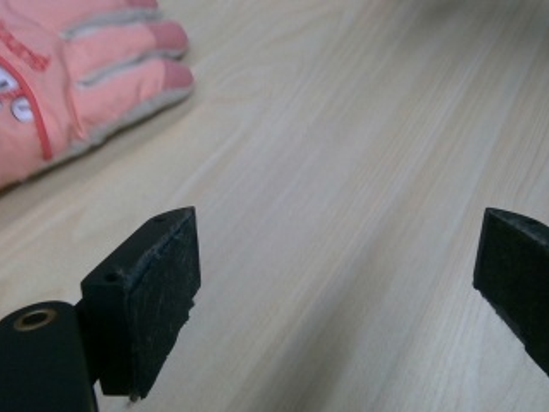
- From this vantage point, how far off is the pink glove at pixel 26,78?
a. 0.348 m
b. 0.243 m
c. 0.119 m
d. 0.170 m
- d.
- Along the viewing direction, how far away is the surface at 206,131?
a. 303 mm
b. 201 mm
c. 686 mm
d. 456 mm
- b.
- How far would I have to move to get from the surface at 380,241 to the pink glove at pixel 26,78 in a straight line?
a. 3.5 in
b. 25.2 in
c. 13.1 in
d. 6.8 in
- d.
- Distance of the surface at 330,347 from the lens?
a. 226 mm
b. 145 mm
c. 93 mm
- b.
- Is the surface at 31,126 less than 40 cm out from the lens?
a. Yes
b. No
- a.
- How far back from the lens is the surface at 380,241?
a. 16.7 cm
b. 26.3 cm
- a.
